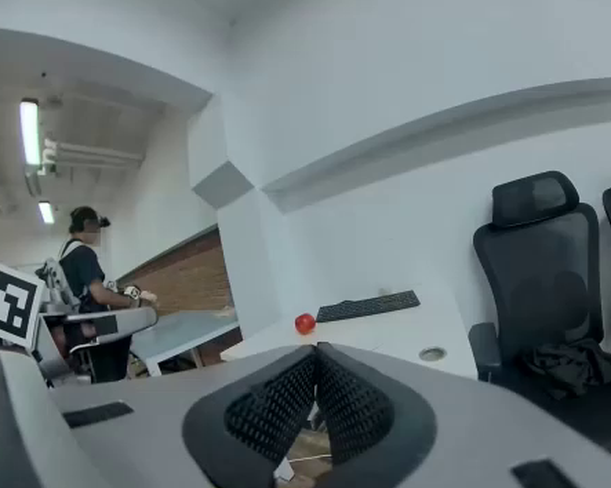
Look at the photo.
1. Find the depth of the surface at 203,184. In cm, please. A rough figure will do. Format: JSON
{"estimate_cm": 121}
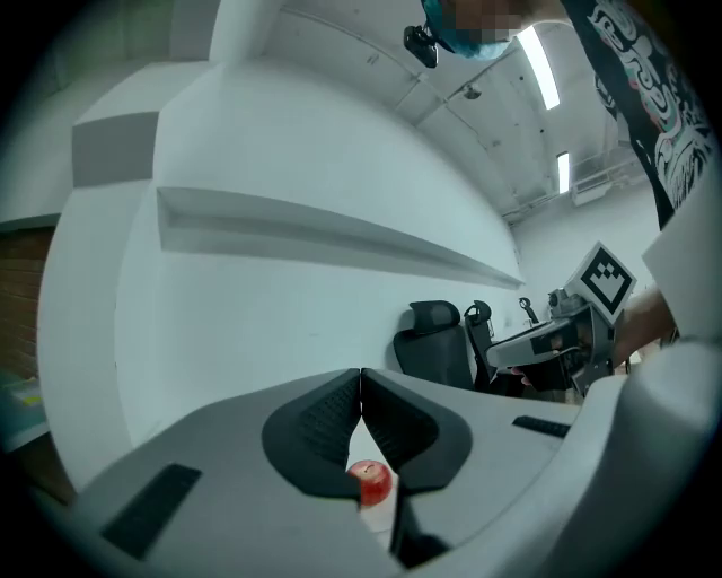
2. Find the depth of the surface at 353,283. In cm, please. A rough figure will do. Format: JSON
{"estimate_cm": 79}
